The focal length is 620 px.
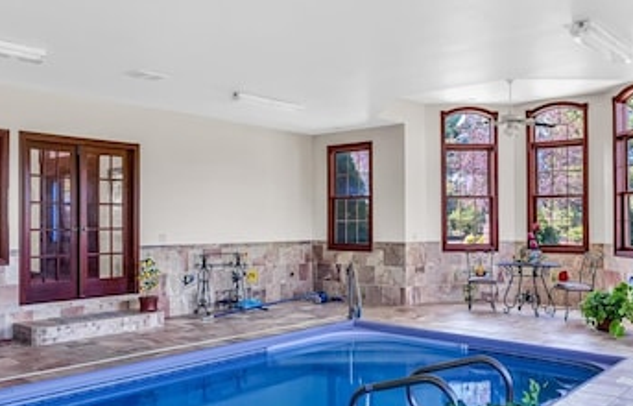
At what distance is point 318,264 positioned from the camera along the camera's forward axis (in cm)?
1116

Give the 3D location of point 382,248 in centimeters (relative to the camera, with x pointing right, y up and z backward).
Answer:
(110, -76, -1012)

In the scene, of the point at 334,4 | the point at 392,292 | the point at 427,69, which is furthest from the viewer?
the point at 392,292

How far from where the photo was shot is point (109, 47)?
19.6 ft

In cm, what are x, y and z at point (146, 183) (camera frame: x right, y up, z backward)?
(-237, 25, -894)

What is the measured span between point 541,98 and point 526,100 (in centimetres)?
24

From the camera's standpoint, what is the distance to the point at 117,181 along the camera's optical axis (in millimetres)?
8772

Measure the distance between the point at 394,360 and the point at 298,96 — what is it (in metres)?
3.55

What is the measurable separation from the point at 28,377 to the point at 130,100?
4060mm

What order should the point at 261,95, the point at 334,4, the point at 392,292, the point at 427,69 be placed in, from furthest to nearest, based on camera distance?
the point at 392,292
the point at 261,95
the point at 427,69
the point at 334,4

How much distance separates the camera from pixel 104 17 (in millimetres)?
5179

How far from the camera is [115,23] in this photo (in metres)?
5.31

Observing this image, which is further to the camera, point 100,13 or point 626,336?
point 626,336

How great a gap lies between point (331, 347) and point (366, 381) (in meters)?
1.46

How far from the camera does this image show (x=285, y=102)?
28.0 feet

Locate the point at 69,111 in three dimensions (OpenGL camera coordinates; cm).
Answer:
(-311, 113, -820)

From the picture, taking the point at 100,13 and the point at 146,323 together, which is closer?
the point at 100,13

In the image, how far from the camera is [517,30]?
213 inches

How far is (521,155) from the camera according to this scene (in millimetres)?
9940

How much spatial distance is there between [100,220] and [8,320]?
173 centimetres

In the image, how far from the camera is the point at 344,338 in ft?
26.7

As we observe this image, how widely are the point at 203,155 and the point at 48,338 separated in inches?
141
